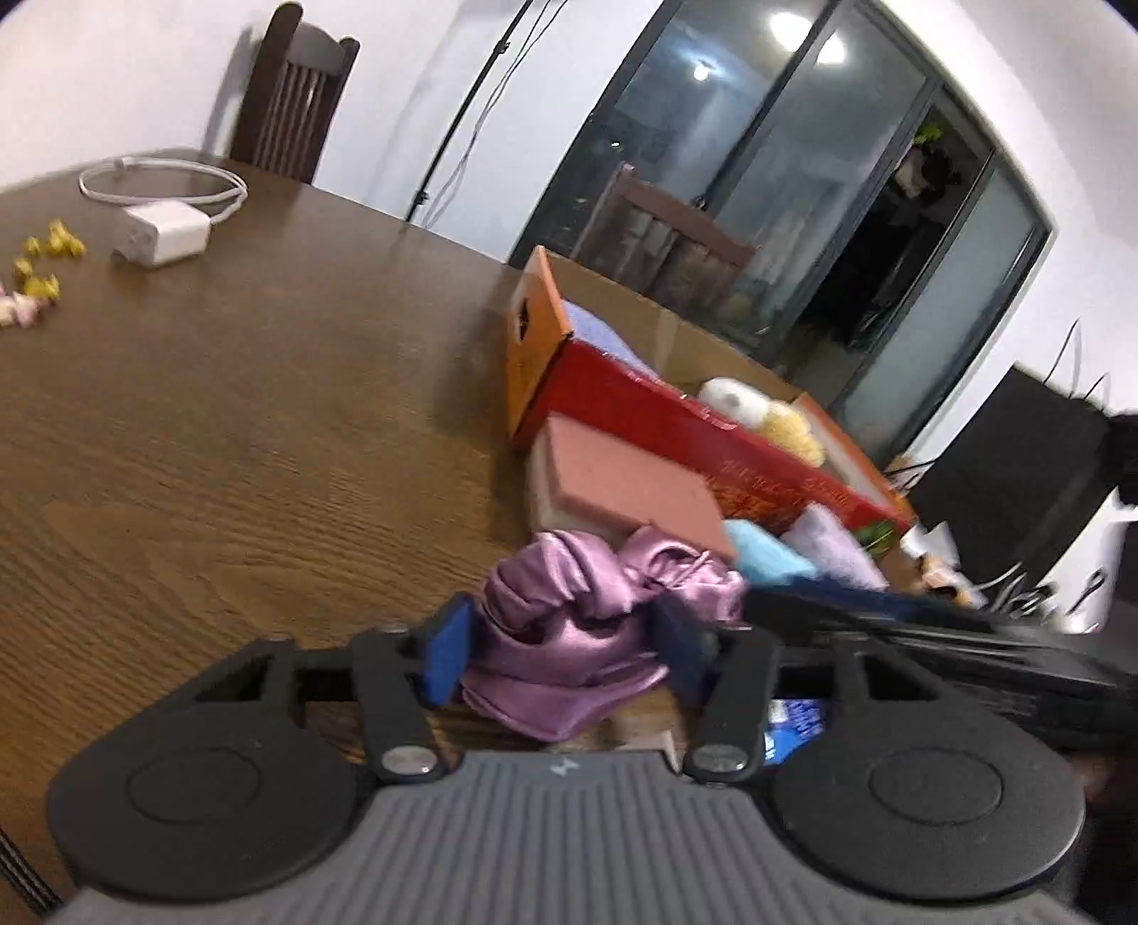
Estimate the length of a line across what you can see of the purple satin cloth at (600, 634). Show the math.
Physical size: about 5.1 cm
Edges: (532, 542), (642, 691)
Apparent size = sqrt((642 - 532)^2 + (691 - 542)^2) = 185 px
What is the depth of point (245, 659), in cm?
8.0
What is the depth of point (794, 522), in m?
0.335
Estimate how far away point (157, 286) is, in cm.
22.4
